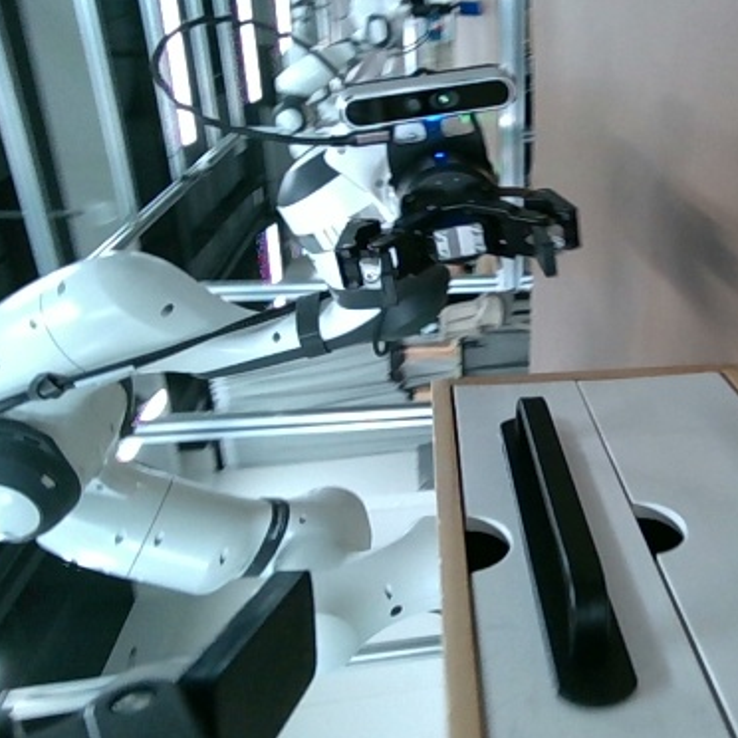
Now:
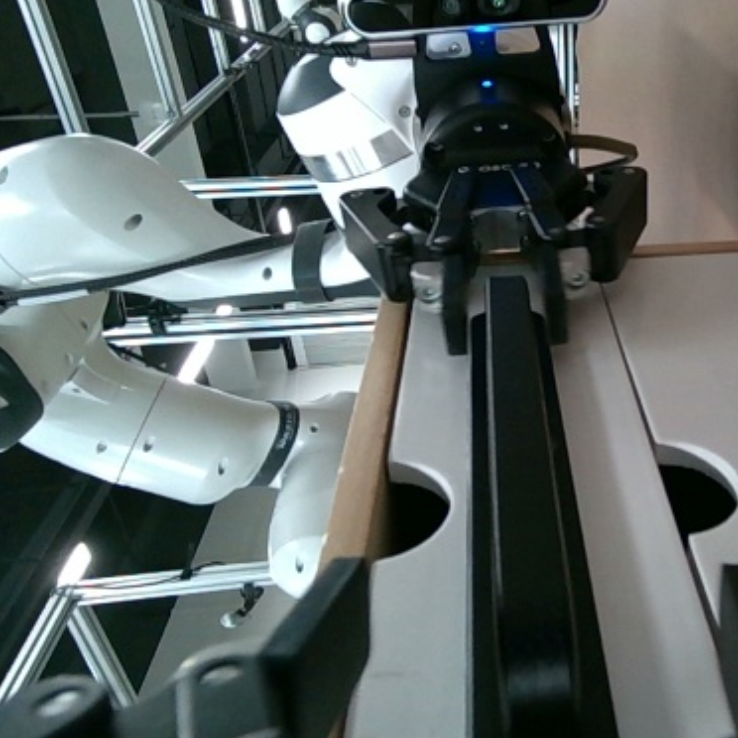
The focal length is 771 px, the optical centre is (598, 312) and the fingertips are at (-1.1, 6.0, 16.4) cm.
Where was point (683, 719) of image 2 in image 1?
[661, 645]
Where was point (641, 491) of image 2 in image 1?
[626, 532]
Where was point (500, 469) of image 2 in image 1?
[554, 502]
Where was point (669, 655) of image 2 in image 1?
[650, 616]
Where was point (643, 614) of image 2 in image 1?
[634, 596]
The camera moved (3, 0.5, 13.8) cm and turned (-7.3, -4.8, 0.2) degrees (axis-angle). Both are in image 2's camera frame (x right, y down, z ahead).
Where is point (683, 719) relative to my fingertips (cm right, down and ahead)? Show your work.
Match in image 1: (661, 645)
Lens distortion: small
Without the rotation = (661, 645) rotated by (7.3, 4.8, -0.2) degrees = (723, 536)
Parallax in y = 536 − 719 = -183 px
Pixels from centre = 536 − 312 = 224 px
Depth = (focal length × move down − pixels from centre × move ahead) / parallax = (771 × 0.5 − 224 × 13.8) / (-183) = (385.5 − 3091.2) / (-183) = -2705.7 / (-183) = 14.8 cm
Right of the camera = (x − centre x) × depth / focal length = (683 − 598) × 14.8 / 771 = 1.6 cm
Down from the camera = (y − centre y) × depth / focal length = (719 − 312) × 14.8 / 771 = 7.8 cm
From the fingertips = (right, down, depth) − fingertips = (1.6, 7.8, 14.8) − (-1.1, 6.0, 16.4) = (2.7, 1.8, -1.6) cm
Is that point where the fingertips would close? maybe
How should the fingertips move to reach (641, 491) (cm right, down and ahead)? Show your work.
Match in image 1: (626, 532)
Lens distortion: small
Without the rotation = (626, 532) rotated by (7.3, 4.8, -0.2) degrees = (690, 430)
Parallax in y = 430 − 491 = -61 px
Pixels from centre = 430 − 312 = 118 px
Depth = (focal length × move down − pixels from centre × move ahead) / parallax = (771 × 0.5 − 118 × 13.8) / (-61) = (385.5 − 1628.4) / (-61) = -1242.9 / (-61) = 20.4 cm
Right of the camera = (x − centre x) × depth / focal length = (641 − 598) × 20.4 / 771 = 1.1 cm
Down from the camera = (y − centre y) × depth / focal length = (491 − 312) × 20.4 / 771 = 4.7 cm
From the fingertips = (right, down, depth) − fingertips = (1.1, 4.7, 20.4) − (-1.1, 6.0, 16.4) = (2.2, -1.3, 4.0) cm
Is that point where the fingertips would close? no
